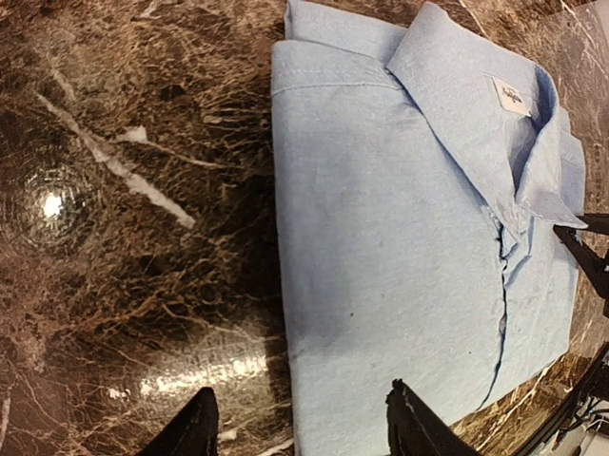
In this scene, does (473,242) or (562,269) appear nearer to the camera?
(473,242)

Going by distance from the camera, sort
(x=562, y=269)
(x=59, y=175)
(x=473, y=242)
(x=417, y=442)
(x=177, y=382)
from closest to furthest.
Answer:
(x=417, y=442) → (x=59, y=175) → (x=177, y=382) → (x=473, y=242) → (x=562, y=269)

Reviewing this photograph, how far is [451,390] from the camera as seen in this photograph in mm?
159

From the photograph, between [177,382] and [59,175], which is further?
[177,382]

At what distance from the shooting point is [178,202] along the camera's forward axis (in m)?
0.118

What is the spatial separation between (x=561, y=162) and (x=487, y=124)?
0.412ft

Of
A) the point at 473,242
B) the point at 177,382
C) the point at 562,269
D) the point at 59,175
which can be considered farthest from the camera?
the point at 562,269

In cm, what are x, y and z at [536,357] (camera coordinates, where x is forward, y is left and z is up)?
(20.1, -19.5, -10.5)

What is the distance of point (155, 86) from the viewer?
0.110 metres

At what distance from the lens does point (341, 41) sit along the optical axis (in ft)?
0.397

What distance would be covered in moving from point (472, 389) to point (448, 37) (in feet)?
0.662

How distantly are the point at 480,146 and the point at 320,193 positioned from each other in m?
0.091

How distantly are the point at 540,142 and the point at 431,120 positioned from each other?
0.298ft

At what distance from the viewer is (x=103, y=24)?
0.321 feet

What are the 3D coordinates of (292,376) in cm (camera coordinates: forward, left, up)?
(12.5, 0.1, -6.1)

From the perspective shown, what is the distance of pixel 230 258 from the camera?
0.128 m

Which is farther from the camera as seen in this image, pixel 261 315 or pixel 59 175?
pixel 261 315

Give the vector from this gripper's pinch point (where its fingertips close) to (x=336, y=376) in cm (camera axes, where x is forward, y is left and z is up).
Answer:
(3.7, -1.5, -0.9)

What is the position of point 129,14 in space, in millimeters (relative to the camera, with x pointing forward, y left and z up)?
(102, 68, 88)

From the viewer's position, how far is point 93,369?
108mm

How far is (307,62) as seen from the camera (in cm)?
11.5

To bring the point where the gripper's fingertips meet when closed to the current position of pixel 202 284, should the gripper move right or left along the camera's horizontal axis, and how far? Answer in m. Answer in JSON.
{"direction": "left", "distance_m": 0.039}

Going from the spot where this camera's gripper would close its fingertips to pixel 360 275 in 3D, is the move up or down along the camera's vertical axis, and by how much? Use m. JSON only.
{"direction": "up", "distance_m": 0.036}

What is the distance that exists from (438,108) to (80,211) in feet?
0.512

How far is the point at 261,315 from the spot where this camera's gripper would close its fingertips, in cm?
4.9

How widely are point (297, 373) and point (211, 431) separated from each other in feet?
0.160

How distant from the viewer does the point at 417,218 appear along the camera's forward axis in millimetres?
135
